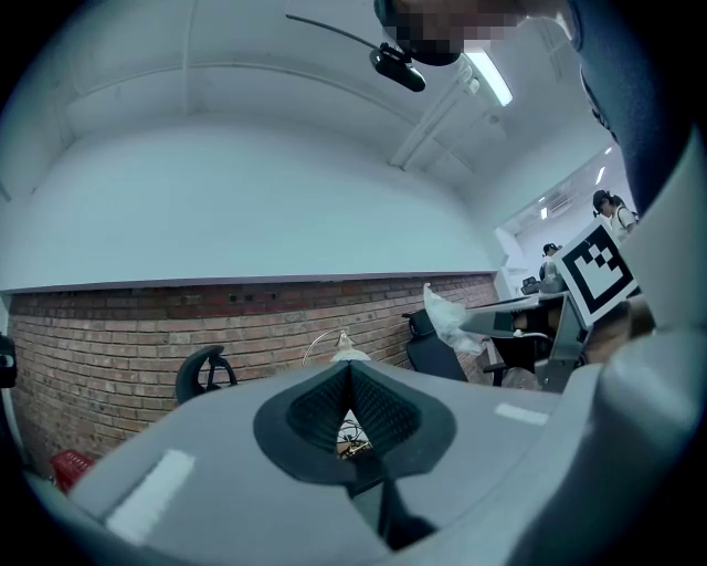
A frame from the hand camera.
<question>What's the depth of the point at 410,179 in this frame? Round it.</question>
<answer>Somewhere near 177 centimeters.</answer>
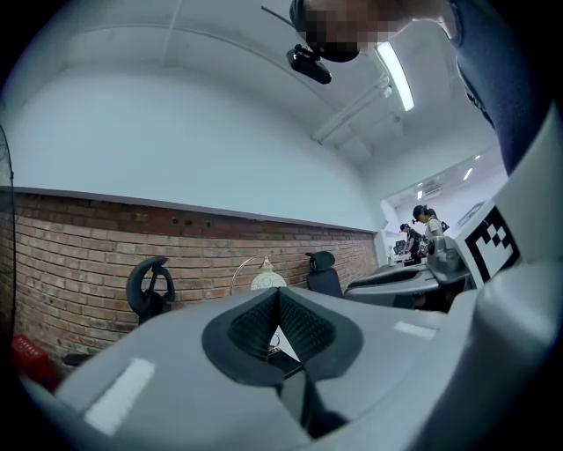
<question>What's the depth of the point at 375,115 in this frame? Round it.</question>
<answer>Somewhere near 170 centimeters.</answer>
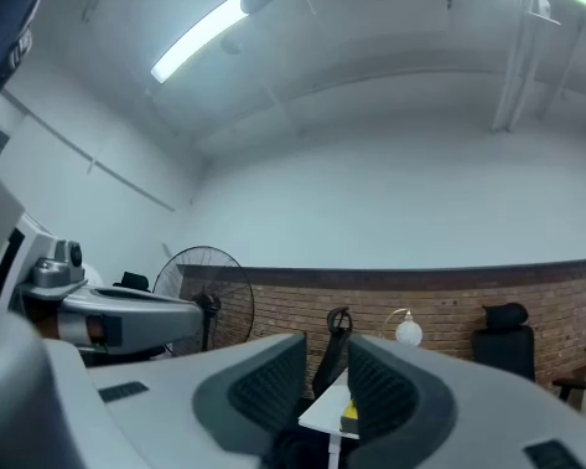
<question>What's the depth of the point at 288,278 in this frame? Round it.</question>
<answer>Somewhere near 163 centimeters.</answer>
